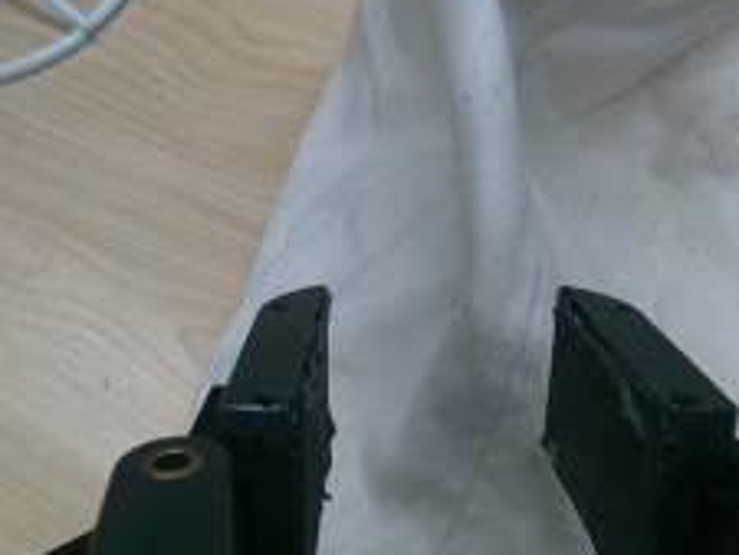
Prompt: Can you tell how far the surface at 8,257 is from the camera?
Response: 23.3 cm

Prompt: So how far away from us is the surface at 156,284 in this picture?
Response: 22.5 cm

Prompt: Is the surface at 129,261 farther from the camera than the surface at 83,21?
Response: no

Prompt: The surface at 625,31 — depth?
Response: 19.9 cm

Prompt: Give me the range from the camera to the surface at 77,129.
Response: 26.0 cm

